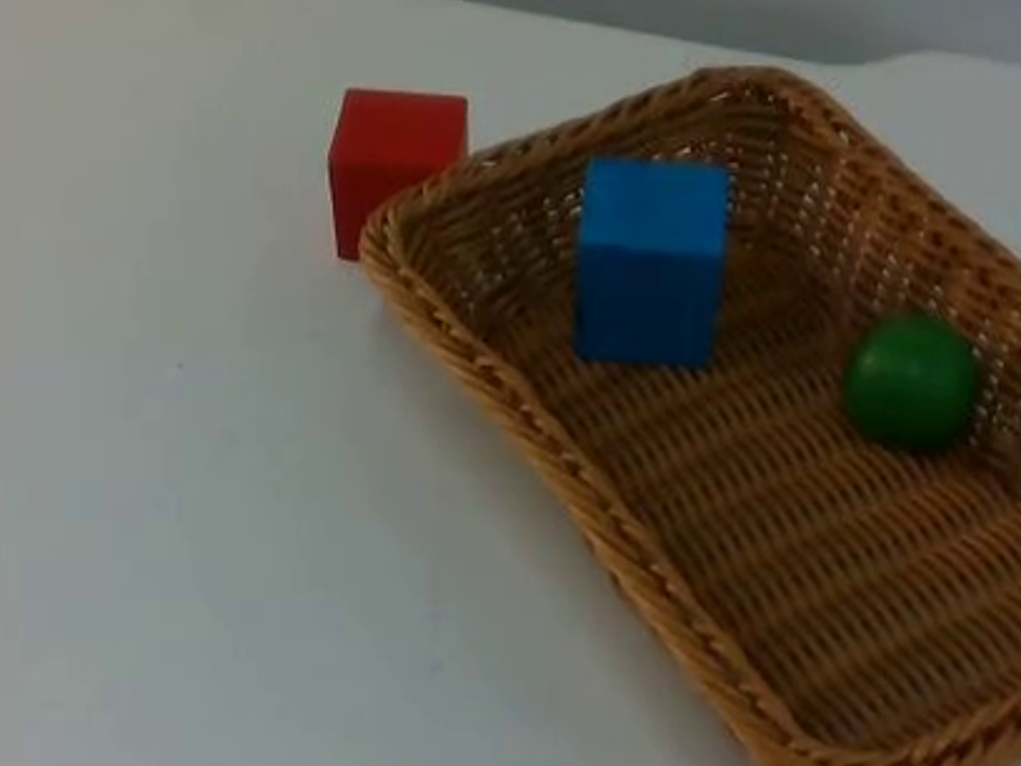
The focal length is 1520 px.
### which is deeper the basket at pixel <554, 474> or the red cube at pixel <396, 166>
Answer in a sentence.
The red cube is further.

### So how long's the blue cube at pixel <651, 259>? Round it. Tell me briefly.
Roughly 3 in.

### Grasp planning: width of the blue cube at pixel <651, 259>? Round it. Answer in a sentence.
I'd put it at 2 in.

